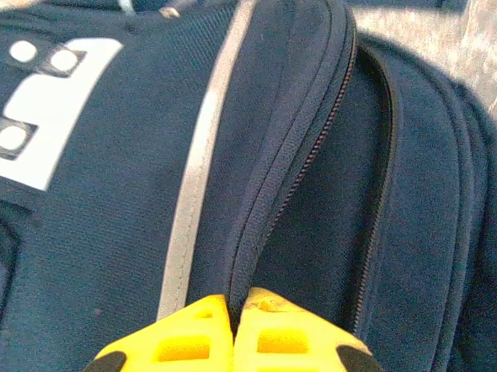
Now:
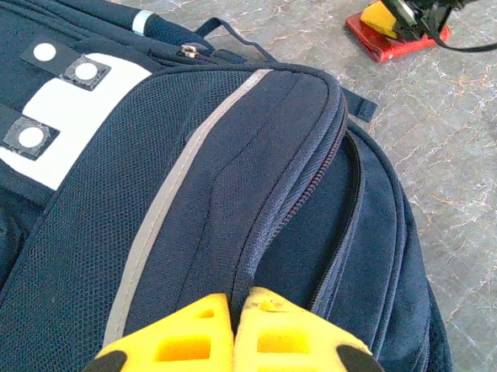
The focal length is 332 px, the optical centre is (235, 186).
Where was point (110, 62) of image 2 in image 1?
[86, 46]
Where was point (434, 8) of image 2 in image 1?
out of view
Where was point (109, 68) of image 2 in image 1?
[84, 53]
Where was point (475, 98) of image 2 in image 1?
out of view
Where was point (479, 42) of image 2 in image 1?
out of view
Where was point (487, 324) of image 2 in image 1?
out of view
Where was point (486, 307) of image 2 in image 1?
out of view
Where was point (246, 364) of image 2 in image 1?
on the gripper
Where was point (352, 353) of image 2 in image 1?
on the gripper
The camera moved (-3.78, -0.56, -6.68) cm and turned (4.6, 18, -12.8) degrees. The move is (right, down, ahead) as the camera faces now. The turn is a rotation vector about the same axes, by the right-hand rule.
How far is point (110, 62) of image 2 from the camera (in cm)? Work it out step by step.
Same point in image 1: (86, 46)
Lens distortion: small
With the camera's turn undone = (86, 46) rotated by (-4.6, -18, 12.8) degrees = (-13, 5)
Shift in x = -13 - 110 = -123 px
Pixels from centre = -13 - 235 = -248 px
Depth = (focal length × move right - pixels from centre × move ahead) / shift = (332 × (-3.78) - (-248) × (-6.68)) / (-123) = (-1254.96 - 1656.64) / (-123) = -2911.6 / (-123) = 23.7 cm
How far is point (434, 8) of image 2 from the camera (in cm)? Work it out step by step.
Same point in image 1: out of view, so can't triangulate
Depth by eye ≈ 30.5 cm
